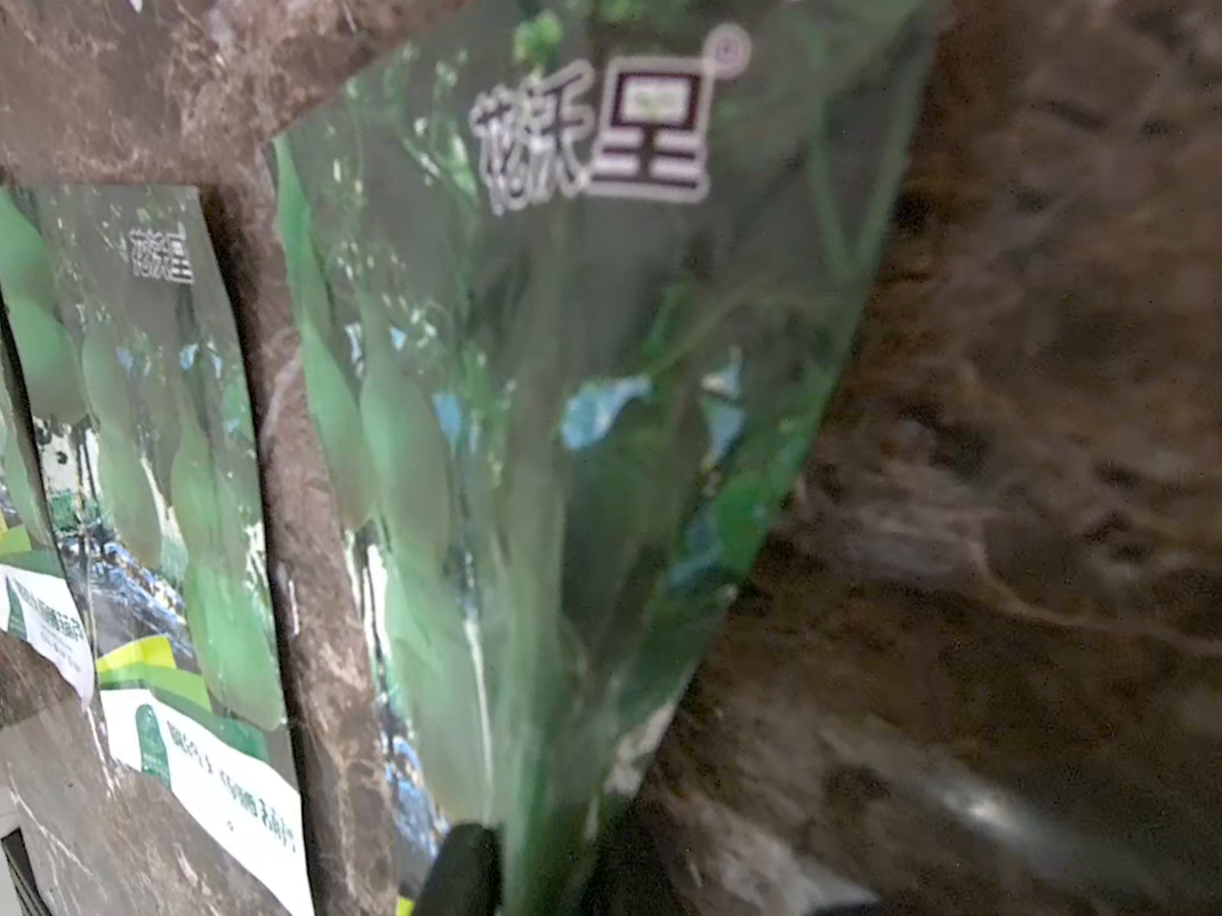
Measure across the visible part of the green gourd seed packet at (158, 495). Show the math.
Actual span ≈ 17.5 cm
Edges: (92, 187), (236, 859)
Span in the image = √((236 − 92)² + (859 − 187)²) = 687 px
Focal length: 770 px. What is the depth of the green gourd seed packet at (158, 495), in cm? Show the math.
Depth = focal length × actual span ÷ span in the image = 770 × 17.5 ÷ 687 = 19.6 cm
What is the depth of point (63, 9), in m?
0.171
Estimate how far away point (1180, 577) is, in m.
0.062
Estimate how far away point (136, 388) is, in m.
0.187
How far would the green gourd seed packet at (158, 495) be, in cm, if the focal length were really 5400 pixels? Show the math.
Depth = focal length × actual span ÷ span in the image = 5400 × 17.5 ÷ 687 = 137.6 cm
